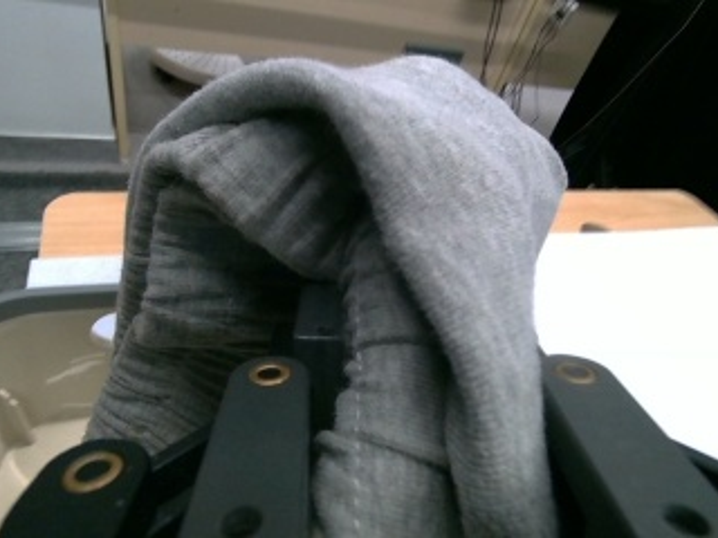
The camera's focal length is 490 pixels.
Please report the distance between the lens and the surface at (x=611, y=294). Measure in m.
0.449 m
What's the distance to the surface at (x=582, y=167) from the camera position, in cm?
153.3 cm
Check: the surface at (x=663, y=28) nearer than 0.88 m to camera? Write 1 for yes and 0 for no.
0
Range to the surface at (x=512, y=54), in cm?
155.4 cm
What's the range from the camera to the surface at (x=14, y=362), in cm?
19.9 cm
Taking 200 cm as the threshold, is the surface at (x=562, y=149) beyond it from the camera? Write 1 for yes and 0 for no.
0
